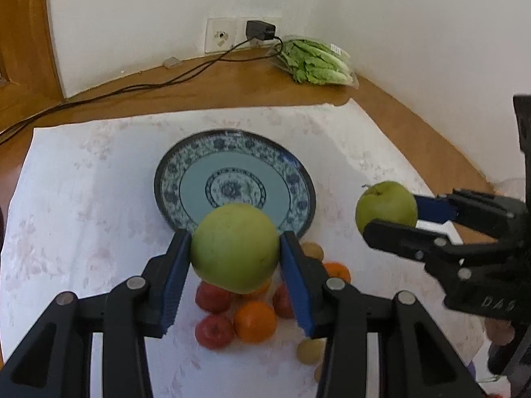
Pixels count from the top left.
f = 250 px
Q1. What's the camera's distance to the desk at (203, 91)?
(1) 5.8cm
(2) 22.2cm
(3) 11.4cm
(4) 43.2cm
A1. 4

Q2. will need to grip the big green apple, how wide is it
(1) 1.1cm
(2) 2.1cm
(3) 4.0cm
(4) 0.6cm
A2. 3

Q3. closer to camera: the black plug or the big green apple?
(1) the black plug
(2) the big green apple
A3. 2

